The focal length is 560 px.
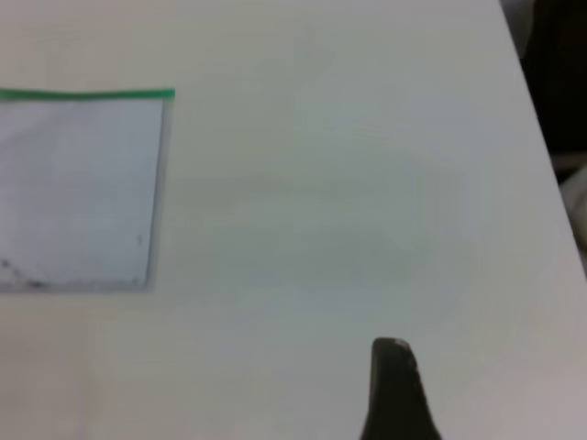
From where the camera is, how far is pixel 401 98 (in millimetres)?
606

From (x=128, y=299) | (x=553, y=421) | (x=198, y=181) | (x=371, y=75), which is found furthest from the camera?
(x=371, y=75)

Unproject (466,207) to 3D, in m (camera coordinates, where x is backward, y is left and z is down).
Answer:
(-0.544, -0.173, -0.017)

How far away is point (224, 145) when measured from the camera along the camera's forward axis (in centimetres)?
57.8

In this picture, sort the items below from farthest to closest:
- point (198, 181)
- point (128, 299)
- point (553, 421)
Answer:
point (198, 181), point (128, 299), point (553, 421)

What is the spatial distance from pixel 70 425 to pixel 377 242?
307 mm

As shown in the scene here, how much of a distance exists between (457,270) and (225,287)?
0.213 meters

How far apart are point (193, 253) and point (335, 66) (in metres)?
0.270

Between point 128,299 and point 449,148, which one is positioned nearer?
point 128,299

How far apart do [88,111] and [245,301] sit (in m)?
0.275

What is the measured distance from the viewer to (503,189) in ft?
1.814

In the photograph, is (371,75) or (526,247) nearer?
(526,247)

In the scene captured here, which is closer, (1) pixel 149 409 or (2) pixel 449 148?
(1) pixel 149 409

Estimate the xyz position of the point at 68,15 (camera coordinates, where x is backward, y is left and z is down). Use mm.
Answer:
(-665, 260, -248)

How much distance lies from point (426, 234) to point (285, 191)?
0.142 meters

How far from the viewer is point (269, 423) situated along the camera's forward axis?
45.5 centimetres

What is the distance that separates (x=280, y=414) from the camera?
0.458 metres

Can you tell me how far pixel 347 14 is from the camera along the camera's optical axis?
0.664m

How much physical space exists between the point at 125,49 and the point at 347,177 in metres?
0.299

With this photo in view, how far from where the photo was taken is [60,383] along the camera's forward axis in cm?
47.0

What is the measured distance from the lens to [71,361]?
0.478 meters

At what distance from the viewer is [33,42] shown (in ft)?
2.113

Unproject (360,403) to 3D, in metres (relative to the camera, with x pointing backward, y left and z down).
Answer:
(-0.461, -0.060, 0.147)
